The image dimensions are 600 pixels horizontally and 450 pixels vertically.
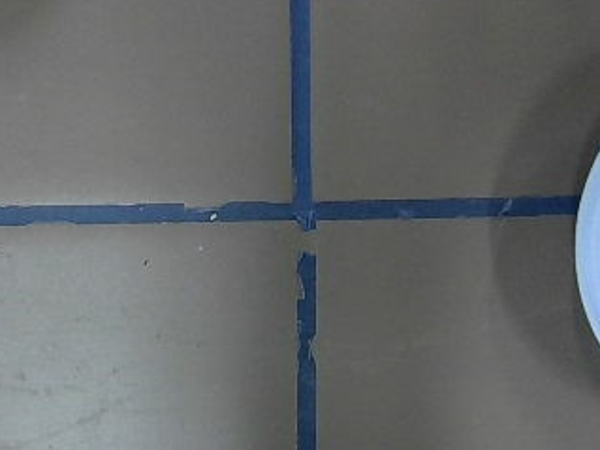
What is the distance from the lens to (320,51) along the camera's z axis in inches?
18.40

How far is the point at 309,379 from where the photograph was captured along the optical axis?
468mm

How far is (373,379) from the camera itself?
0.472 m

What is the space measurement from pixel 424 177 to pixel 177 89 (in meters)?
0.137

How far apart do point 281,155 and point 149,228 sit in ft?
0.261

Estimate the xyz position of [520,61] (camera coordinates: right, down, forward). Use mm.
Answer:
(113, -84, 479)

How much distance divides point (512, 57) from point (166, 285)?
21.6 centimetres

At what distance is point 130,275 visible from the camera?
45.7 cm

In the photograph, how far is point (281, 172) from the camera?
1.527 feet

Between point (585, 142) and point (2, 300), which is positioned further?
point (585, 142)

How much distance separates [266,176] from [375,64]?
0.080 meters

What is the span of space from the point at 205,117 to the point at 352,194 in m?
0.087

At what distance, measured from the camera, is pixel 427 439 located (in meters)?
0.476

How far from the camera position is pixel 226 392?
0.463m

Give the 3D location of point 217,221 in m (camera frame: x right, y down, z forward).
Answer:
(-0.044, -0.002, 0.462)

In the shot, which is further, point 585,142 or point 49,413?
point 585,142

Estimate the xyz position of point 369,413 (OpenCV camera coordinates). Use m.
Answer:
(0.037, 0.101, 0.472)

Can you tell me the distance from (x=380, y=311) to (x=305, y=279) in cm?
4.4

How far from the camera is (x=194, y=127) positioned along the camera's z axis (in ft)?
1.510

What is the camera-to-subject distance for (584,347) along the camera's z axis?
48.5 centimetres
